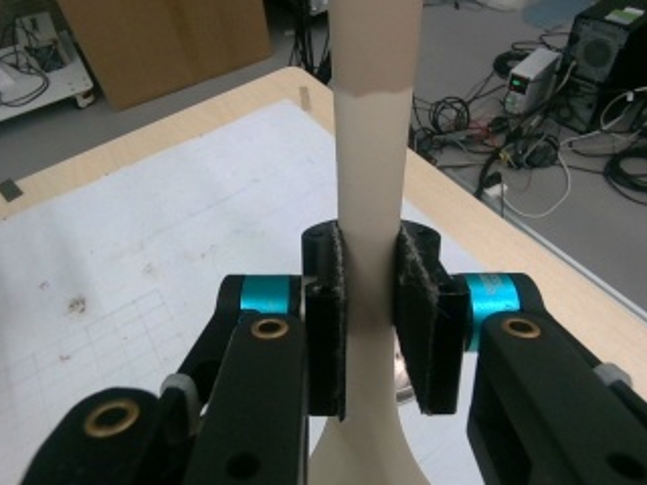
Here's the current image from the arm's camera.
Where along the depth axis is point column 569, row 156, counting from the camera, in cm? 143.6 cm
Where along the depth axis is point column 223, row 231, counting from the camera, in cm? 46.5 cm
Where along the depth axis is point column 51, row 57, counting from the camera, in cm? 190.2 cm
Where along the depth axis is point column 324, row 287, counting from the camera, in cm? 7.9 cm
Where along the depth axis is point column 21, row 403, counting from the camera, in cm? 36.1 cm
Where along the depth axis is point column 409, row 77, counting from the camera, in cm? 8.4 cm
